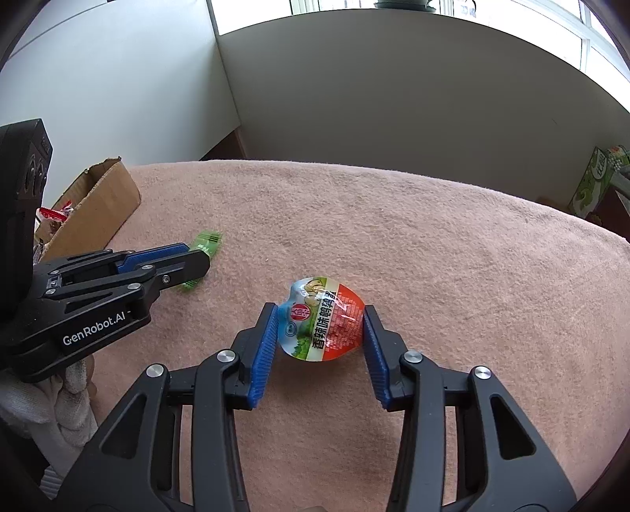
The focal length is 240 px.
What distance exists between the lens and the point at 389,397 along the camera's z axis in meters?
0.06

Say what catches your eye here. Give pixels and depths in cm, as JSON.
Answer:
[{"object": "egg packet", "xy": [321, 319], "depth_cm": 10.4}]

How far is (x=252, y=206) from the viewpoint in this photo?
0.20 m

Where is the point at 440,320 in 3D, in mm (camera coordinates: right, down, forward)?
(68, 39, 115)

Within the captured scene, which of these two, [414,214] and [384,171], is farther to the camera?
[384,171]

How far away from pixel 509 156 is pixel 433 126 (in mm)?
235

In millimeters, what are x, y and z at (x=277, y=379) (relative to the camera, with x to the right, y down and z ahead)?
(-20, 66, 109)

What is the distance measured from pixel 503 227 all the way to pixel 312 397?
6.98 inches

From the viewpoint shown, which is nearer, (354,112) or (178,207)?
(178,207)

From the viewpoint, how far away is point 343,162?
68.4cm

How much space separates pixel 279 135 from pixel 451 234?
658mm

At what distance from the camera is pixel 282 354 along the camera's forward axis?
11.7 centimetres

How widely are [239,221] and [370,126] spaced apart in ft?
1.71

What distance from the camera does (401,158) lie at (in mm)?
606

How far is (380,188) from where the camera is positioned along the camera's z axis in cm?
18.7

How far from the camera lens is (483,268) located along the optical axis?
0.13 meters

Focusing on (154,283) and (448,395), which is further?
(154,283)

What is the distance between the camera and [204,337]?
127 millimetres
